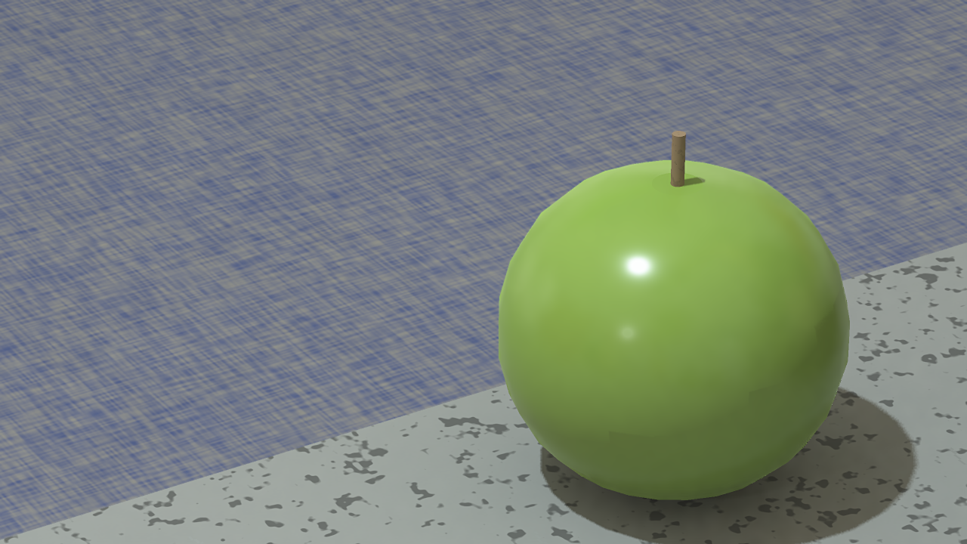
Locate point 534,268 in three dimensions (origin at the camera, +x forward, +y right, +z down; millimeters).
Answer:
(706, 9, -1)

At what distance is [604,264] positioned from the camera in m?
0.695

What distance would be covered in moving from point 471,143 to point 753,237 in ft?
5.999

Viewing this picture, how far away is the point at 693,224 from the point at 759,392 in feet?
0.106

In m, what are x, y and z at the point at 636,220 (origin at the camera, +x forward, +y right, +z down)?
(0.699, 0.028, -0.009)

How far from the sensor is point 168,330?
2298 millimetres

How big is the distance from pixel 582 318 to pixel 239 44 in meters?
1.982

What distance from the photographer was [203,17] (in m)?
2.700

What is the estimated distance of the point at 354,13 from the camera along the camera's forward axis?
270.7 centimetres

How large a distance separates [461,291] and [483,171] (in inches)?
6.43

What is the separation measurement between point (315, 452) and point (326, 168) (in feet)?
5.758

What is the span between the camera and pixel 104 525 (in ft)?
2.353

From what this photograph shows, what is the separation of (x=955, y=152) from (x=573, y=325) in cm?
184.5

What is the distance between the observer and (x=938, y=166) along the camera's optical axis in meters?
2.497

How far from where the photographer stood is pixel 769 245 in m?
0.699

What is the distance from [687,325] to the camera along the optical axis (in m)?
0.690

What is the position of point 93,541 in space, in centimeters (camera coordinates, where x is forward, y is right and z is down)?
(71.2, -7.2, 4.9)

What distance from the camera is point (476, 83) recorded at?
2606mm
